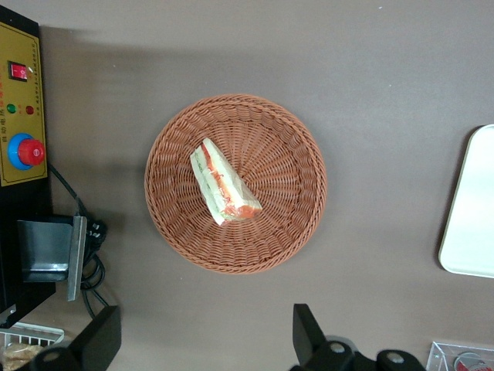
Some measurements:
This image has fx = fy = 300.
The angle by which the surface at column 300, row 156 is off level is 58 deg.
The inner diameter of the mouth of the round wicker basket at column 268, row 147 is 274 mm.
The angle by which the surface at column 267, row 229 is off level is 7 deg.
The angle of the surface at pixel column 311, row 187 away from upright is 33 deg.
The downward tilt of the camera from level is 81 deg.
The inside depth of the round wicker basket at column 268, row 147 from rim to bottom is 41 mm.
